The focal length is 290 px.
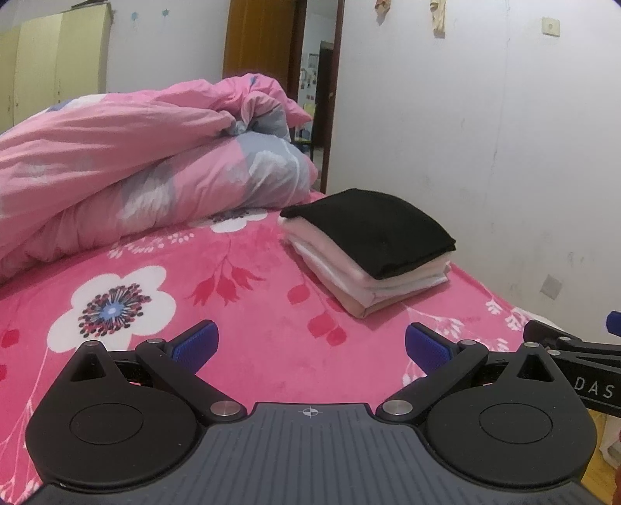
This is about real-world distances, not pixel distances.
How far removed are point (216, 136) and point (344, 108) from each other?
1347 mm

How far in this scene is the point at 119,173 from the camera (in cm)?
50.1

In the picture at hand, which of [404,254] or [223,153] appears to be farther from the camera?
[223,153]

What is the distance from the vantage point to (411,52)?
120.3 cm

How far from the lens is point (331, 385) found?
325 mm

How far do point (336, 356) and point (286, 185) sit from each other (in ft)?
1.736

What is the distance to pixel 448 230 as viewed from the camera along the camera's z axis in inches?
52.14

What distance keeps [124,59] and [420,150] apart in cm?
231.2

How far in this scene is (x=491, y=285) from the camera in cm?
115.4

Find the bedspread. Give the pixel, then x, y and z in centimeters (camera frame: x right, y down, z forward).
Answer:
(252, 311), at (-9.2, 8.8, 44.3)

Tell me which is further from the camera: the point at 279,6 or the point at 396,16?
the point at 279,6

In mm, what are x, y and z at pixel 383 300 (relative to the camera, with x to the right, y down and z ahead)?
(112, 70, 439)

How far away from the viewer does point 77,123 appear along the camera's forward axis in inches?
14.55

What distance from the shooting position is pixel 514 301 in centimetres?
105.3

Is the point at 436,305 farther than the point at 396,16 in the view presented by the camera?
No

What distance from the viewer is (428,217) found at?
50.7cm

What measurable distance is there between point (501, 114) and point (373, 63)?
875 mm

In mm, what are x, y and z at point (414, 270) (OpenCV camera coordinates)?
(162, 24, 439)
